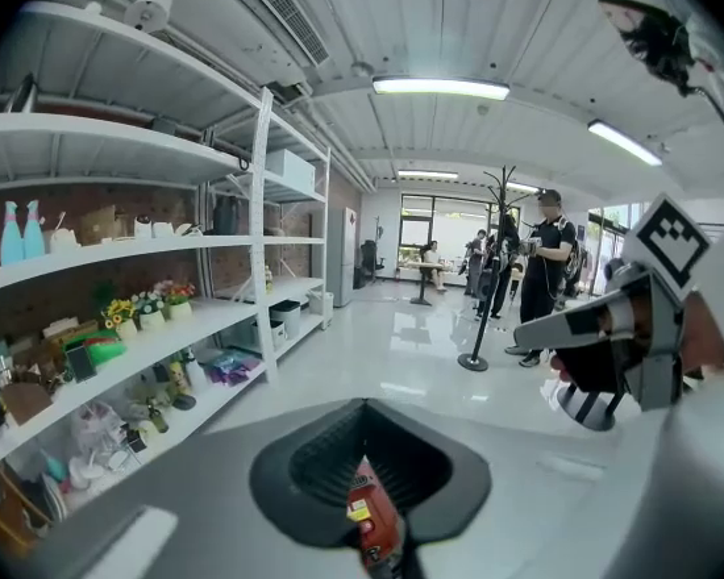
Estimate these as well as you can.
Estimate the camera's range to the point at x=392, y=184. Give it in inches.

199.0in

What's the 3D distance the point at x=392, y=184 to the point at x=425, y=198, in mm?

941mm

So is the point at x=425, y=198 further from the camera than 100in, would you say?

Yep

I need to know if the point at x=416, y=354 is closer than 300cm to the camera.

Yep

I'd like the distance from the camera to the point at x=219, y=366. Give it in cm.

94.1cm

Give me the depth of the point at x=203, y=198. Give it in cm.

113.0cm

